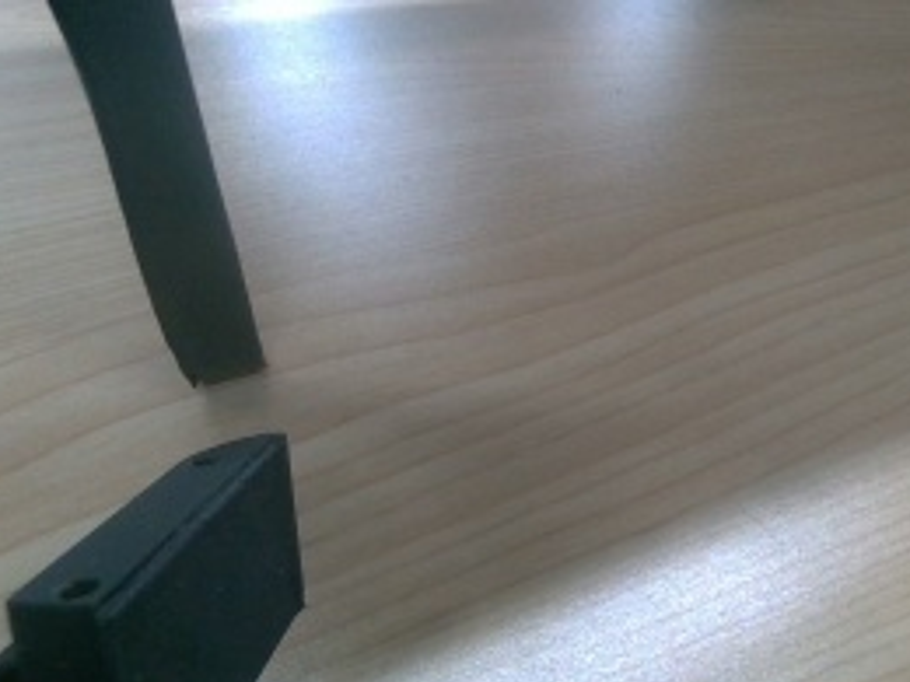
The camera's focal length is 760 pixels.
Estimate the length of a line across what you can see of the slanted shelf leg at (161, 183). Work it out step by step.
Actual size: about 1.4 cm
Opposite edges: (120, 198), (212, 166)
Size in the image = sqrt((212 - 120)^2 + (198 - 166)^2) = 97 px
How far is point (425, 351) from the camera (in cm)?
16.0
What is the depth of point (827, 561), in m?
0.136
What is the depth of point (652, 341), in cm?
16.8
